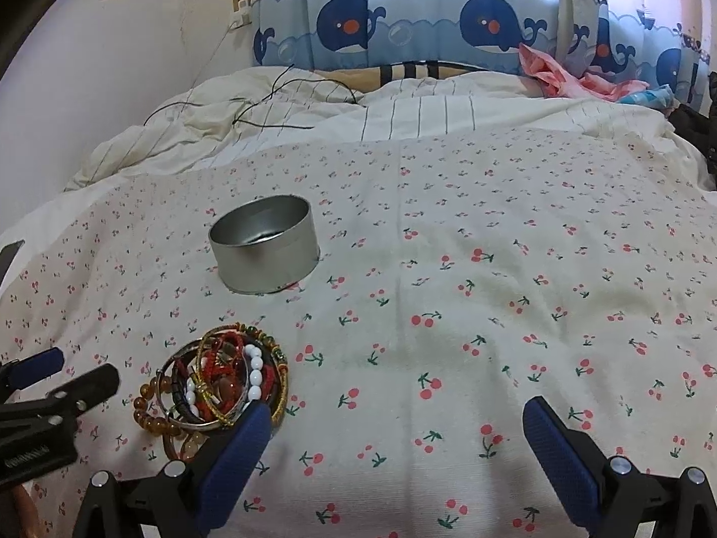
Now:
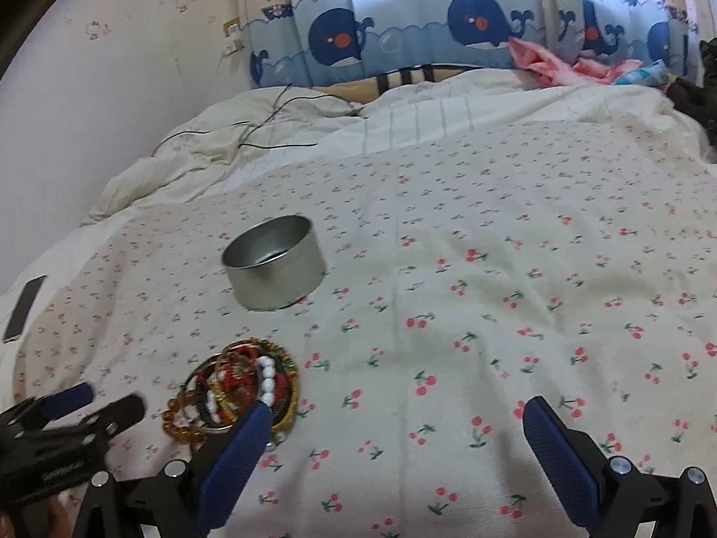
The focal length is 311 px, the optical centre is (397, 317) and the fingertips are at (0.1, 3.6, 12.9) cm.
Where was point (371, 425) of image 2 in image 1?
[371, 428]
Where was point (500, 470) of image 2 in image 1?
[512, 482]
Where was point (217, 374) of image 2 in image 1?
[198, 361]
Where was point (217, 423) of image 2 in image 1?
[196, 416]
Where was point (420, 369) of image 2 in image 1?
[425, 370]
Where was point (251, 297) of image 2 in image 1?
[238, 278]
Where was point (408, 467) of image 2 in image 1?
[414, 476]
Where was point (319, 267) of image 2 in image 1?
[314, 253]
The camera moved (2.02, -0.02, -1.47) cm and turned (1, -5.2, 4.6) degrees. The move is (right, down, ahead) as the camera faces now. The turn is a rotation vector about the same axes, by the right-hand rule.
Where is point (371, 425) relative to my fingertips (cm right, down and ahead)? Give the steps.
In image 1: (371, 428)
Lens distortion: small
Without the rotation = (371, 428) rotated by (-1, 5.2, -4.6) degrees = (408, 435)
Shift in x = 408 − 371 = 37 px
Pixels from centre = 408 − 397 = 11 px
Depth = (focal length × move right − pixels from centre × move ahead) / shift = (311 × 2.02 − 11 × (-1.47)) / 37 = (628.22 − (-16.17)) / 37 = 644.39 / 37 = 17.4 cm
Right of the camera ≈ -1.5 cm
Down from the camera ≈ 6.4 cm
From the fingertips = (right, down, depth) − fingertips = (-1.5, 6.4, 17.4) − (0.1, 3.6, 12.9) = (-1.6, 2.8, 4.5) cm
Between the fingers? no
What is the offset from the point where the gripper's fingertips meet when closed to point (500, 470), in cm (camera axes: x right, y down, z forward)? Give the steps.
In image 1: (512, 482)
Lens distortion: too large to triangulate
Depth by eye ≈ 12.8 cm
Right of the camera ≈ 4.9 cm
Down from the camera ≈ 7.2 cm
From the fingertips = (right, down, depth) − fingertips = (4.9, 7.2, 12.8) − (0.1, 3.6, 12.9) = (4.8, 3.6, -0.1) cm
Between the fingers? no
